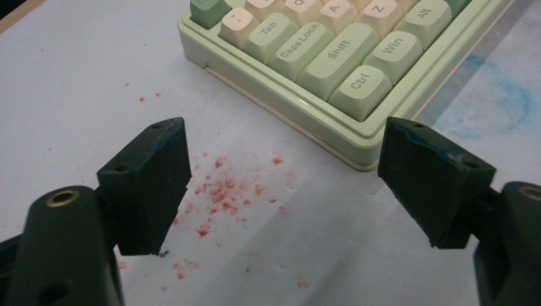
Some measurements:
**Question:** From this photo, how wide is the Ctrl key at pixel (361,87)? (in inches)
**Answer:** about 0.9 inches

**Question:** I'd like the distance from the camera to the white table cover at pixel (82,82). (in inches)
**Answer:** about 8.5 inches

